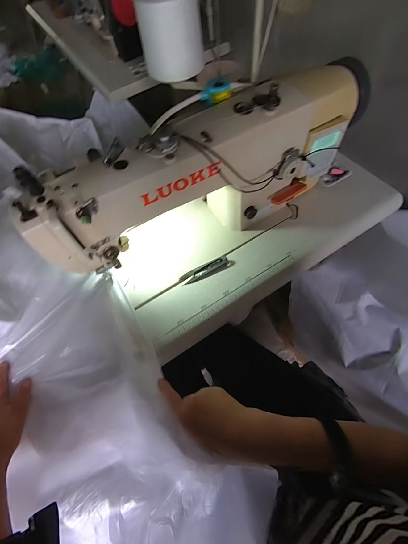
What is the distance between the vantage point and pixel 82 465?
1.253 feet

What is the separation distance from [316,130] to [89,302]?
507 millimetres

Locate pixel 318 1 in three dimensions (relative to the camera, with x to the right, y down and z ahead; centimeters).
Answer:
(33.0, -77.8, 70.8)

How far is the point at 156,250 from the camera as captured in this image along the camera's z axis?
21.52 inches

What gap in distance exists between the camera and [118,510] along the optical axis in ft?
1.243

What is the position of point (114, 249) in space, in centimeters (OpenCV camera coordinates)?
(-14.0, -3.4, 38.4)

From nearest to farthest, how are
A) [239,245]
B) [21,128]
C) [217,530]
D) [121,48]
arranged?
[217,530], [239,245], [121,48], [21,128]

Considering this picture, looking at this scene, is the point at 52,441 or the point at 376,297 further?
the point at 376,297

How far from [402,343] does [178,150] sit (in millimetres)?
650

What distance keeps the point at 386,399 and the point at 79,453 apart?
0.680 meters

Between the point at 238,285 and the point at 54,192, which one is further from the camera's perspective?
the point at 238,285

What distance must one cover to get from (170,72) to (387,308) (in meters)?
0.836

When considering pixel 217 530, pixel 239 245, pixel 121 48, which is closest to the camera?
pixel 217 530

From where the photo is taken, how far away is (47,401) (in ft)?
1.290

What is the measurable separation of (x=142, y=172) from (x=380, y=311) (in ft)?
2.044

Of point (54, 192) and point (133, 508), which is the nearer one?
point (54, 192)

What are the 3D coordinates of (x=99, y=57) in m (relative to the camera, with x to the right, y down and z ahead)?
(-0.473, -0.967, 1.113)

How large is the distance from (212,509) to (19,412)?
32.9 cm

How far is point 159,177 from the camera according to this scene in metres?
0.332

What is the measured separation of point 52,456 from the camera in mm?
384

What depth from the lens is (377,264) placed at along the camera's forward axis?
625 mm

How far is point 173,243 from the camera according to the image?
0.555 metres

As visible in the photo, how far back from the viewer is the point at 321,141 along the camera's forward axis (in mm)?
439
